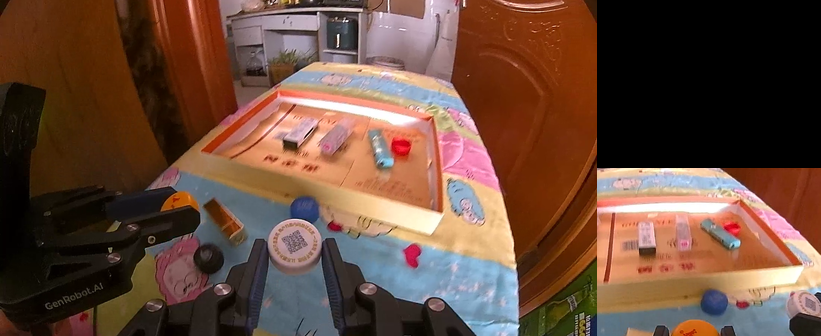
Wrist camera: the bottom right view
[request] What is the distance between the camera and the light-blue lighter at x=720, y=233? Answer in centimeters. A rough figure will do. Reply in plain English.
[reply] The light-blue lighter at x=720, y=233 sits 35 cm from the camera.
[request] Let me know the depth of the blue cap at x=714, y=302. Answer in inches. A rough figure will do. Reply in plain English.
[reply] The blue cap at x=714, y=302 appears at a camera distance of 9 in.
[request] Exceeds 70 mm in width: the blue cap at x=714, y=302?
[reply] no
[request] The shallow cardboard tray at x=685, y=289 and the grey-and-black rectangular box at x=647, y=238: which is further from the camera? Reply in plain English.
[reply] Of the shallow cardboard tray at x=685, y=289 and the grey-and-black rectangular box at x=647, y=238, the more distant from the viewpoint is the grey-and-black rectangular box.
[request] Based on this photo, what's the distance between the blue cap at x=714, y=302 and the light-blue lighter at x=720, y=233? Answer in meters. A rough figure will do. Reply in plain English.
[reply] A string stretched from the blue cap at x=714, y=302 to the light-blue lighter at x=720, y=233 would measure 0.15 m.
